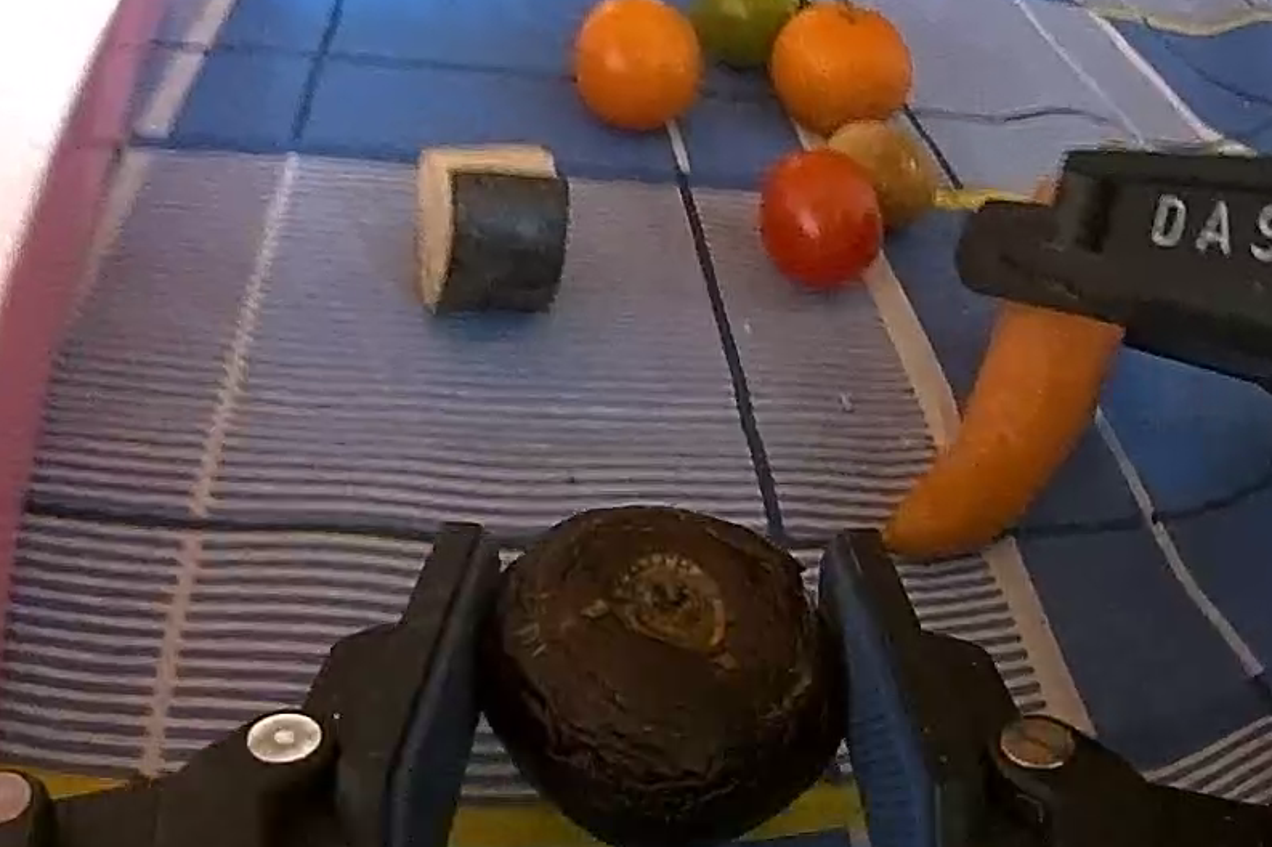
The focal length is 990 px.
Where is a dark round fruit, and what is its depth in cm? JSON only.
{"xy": [660, 669], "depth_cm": 9.4}
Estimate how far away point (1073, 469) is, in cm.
18.3
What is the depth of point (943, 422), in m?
0.189
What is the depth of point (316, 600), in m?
0.134
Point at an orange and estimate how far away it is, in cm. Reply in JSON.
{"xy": [632, 45], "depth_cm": 24.3}
